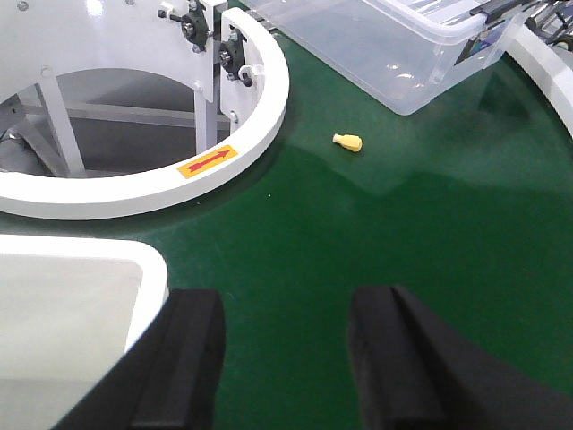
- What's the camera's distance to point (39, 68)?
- 37.0 in
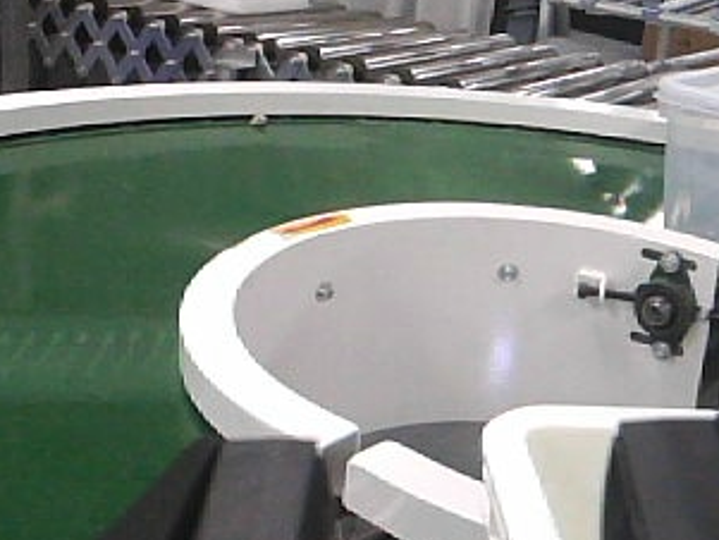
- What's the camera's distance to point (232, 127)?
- 62.8 in
